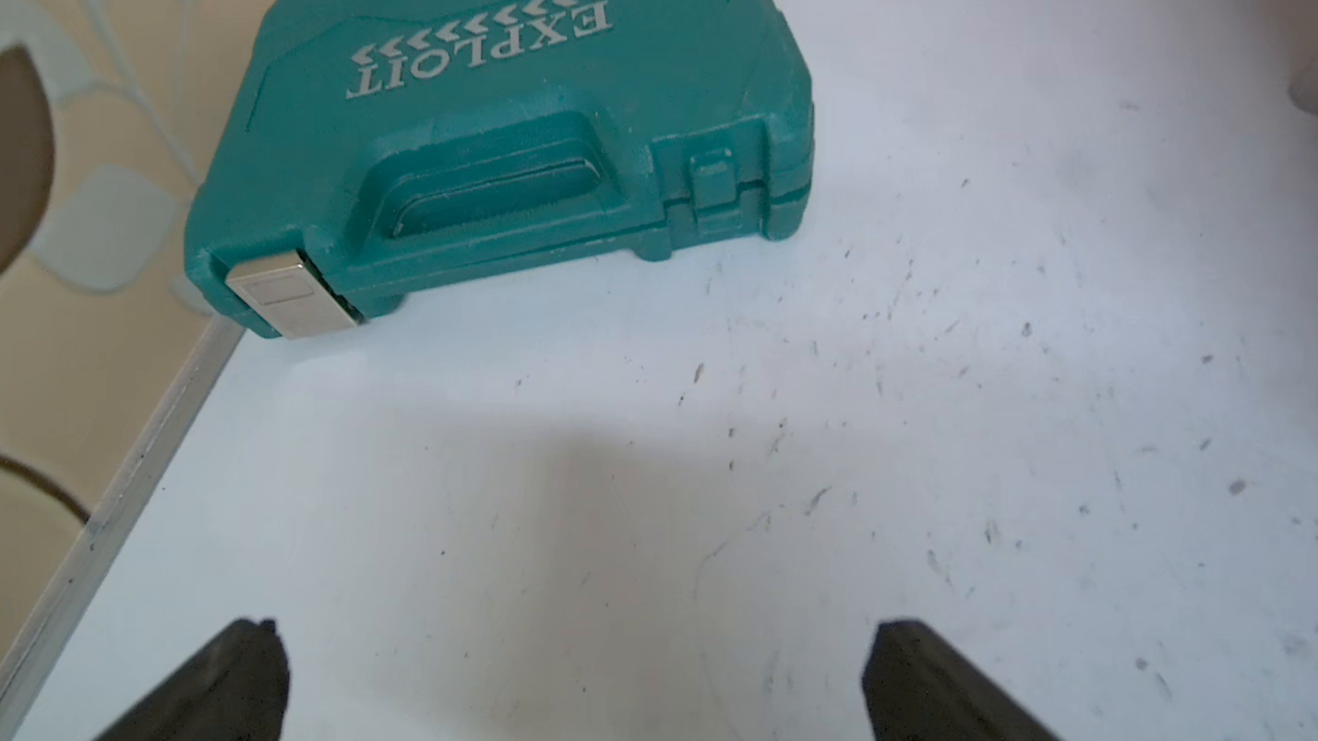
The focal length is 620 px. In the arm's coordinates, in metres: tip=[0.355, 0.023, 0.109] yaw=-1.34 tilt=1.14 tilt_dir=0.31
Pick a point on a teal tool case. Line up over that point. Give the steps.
Teal tool case: at (509, 132)
Where the gripper would land: (640, 727)
Offset right in the image ≈ -0.032 m
Offset up in the image ≈ 0.177 m
Image right, in the arm's axes = (cos(yaw), sin(yaw)) = (cos(-1.34), sin(-1.34)) = (0.229, -0.973)
Image up, in the arm's axes = (-sin(yaw), cos(yaw)) = (0.973, 0.229)
Move = offset right · image right + offset up · image up = -0.032 · (0.229, -0.973) + 0.177 · (0.973, 0.229) = (0.165, 0.072) m
New position = tip + move = (0.355, 0.023) + (0.165, 0.072) = (0.520, 0.095) m
Distance to move = √(0.165² + 0.072²) = 0.180 m
Lined up before moving (within 0.02 m)? 0.180 ≥ 0.02, so no
